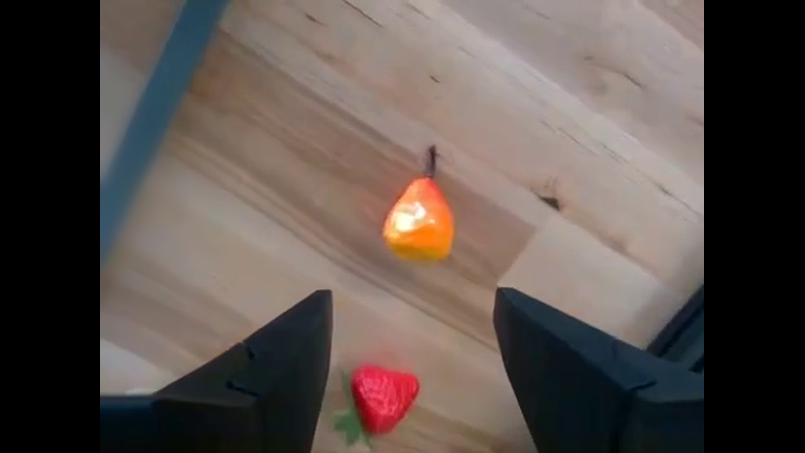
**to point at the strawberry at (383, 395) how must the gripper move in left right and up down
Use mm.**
Left 10 mm, then down 89 mm.

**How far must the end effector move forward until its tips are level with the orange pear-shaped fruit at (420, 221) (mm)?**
70 mm.

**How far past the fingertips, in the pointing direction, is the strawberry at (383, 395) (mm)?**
65 mm.

